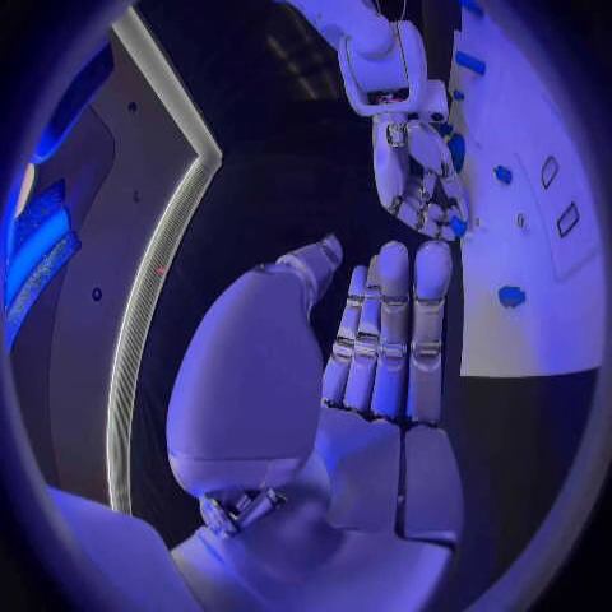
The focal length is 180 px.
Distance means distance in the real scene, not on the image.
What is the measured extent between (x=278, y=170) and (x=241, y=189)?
13.15 inches

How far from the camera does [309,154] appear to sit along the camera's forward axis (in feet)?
3.60

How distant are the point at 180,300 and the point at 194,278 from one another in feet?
0.57

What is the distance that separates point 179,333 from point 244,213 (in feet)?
2.71

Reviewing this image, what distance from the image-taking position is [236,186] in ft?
4.13

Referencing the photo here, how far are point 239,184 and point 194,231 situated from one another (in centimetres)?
51.0

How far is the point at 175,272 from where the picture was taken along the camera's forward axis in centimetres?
117.3

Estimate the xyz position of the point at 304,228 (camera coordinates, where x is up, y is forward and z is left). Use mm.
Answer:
(350, 937, 34)

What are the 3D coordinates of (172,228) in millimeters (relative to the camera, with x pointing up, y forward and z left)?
(545, 1171, 1203)

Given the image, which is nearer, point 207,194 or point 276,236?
point 276,236

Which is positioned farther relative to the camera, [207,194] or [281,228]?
[207,194]

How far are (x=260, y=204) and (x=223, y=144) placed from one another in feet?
3.92

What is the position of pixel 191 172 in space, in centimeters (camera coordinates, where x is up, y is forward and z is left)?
(109.5, 131.7, 120.9)

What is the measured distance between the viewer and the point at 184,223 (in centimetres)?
125.7

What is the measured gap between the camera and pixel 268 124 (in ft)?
4.26

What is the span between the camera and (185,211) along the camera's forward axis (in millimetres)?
1268

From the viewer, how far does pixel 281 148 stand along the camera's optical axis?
4.021 ft

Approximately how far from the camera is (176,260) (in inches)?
47.80

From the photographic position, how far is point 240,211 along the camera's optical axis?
3.752 ft

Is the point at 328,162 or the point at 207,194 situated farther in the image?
the point at 207,194

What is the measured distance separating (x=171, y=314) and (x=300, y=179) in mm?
1231
